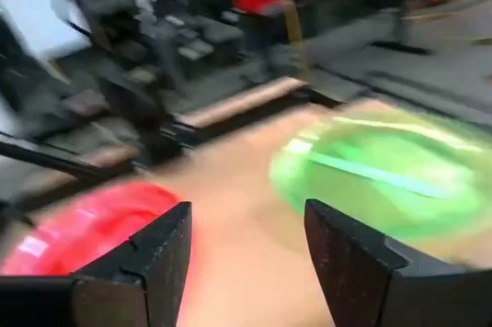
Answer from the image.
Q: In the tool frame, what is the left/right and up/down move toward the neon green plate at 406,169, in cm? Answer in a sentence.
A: In the tool frame, pointing the fingers straight at the neon green plate at 406,169 calls for a shift of 13.3 cm right and 3.1 cm down.
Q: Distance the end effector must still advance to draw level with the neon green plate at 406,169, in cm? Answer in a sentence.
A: The remaining forward travel before the fingers are even with the neon green plate at 406,169 is 11.9 cm.
